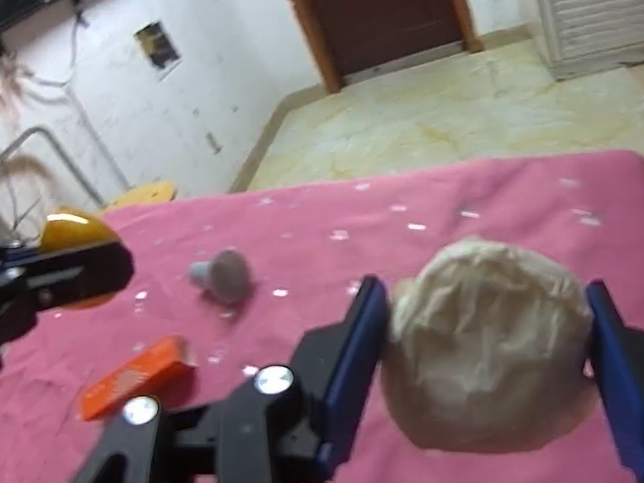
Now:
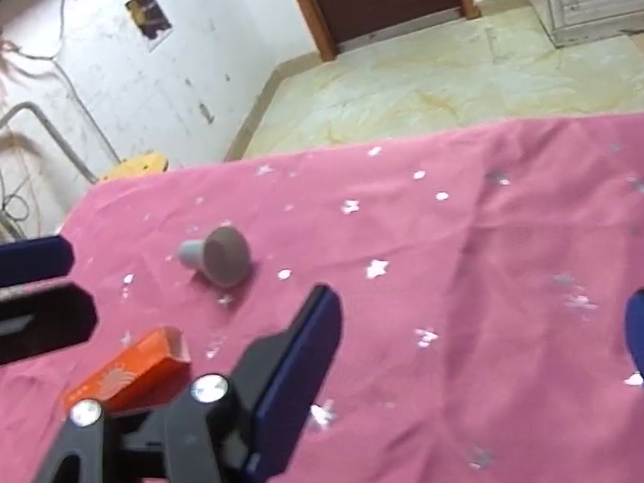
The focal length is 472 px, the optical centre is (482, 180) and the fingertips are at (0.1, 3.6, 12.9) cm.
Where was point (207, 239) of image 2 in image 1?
[213, 261]
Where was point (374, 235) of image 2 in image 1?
[358, 260]
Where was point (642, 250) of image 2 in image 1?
[588, 274]
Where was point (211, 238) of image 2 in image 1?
[217, 260]
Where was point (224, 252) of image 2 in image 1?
[227, 273]
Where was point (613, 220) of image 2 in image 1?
[562, 248]
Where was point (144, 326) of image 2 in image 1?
[156, 335]
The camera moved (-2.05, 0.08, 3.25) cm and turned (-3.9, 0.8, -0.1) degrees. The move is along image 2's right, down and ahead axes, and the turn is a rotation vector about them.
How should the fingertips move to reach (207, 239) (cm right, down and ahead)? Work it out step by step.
Match in image 1: (213, 261)
Lens distortion: too large to triangulate
Depth by eye ≈ 22.1 cm
Right of the camera ≈ -14.8 cm
Down from the camera ≈ 3.1 cm
Offset = (right, down, depth) − fingertips = (-14.8, 3.1, 22.1) − (0.1, 3.6, 12.9) = (-14.9, -0.5, 9.2) cm
Would closing now pinch that exact spot? no
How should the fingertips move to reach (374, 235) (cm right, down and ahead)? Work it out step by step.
Match in image 1: (358, 260)
Lens distortion: too large to triangulate
Depth by eye ≈ 23.8 cm
Right of the camera ≈ -5.6 cm
Down from the camera ≈ 2.8 cm
Offset = (right, down, depth) − fingertips = (-5.6, 2.8, 23.8) − (0.1, 3.6, 12.9) = (-5.7, -0.8, 10.9) cm
Would closing now pinch that exact spot? no
